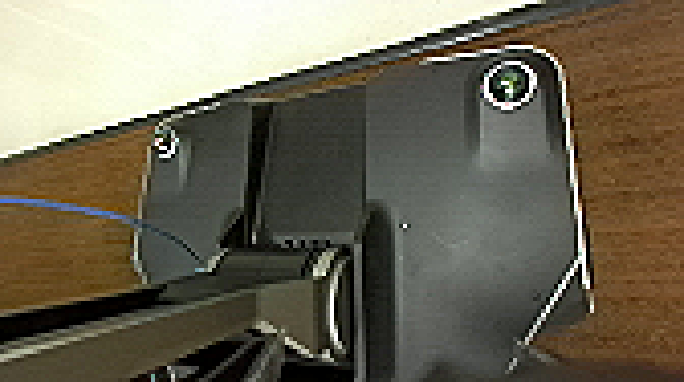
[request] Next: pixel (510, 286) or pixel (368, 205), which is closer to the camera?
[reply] pixel (510, 286)
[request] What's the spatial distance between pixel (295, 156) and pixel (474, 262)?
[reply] 30.5 centimetres
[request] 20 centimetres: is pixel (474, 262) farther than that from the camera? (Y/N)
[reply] Y
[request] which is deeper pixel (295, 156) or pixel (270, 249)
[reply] pixel (295, 156)
